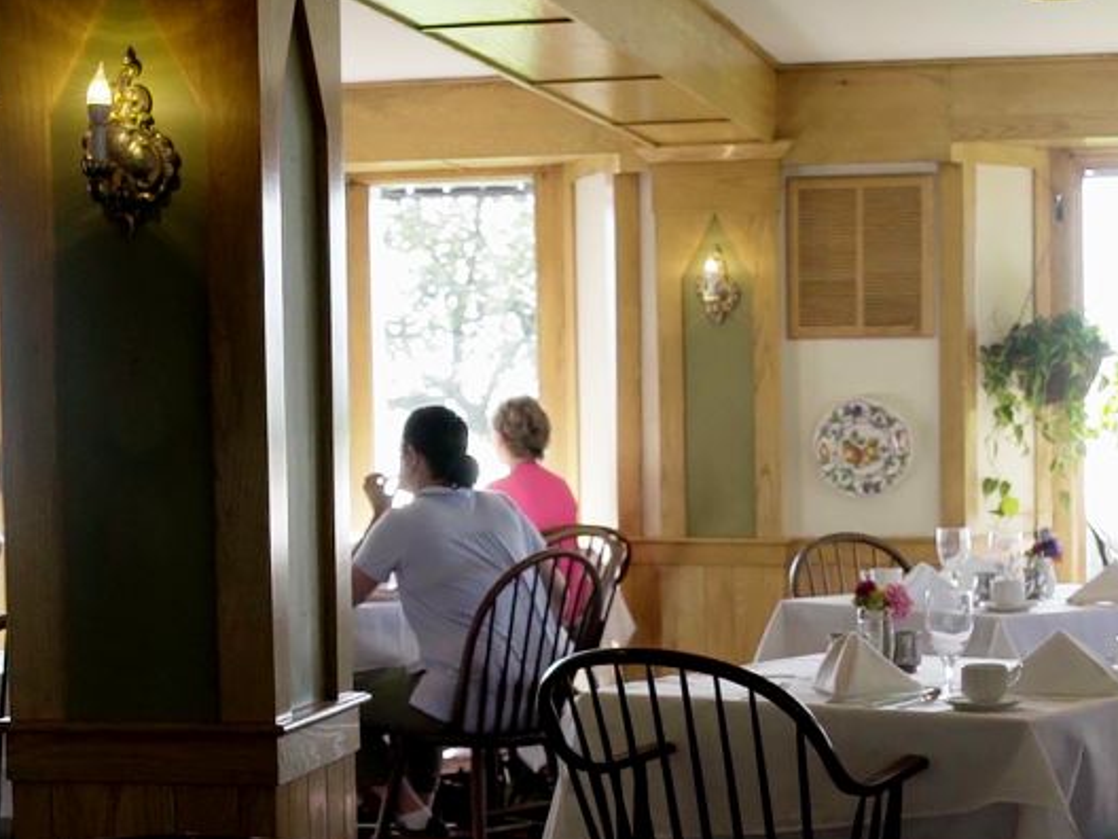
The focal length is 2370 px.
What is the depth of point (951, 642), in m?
4.68
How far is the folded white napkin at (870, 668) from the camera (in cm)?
421.1
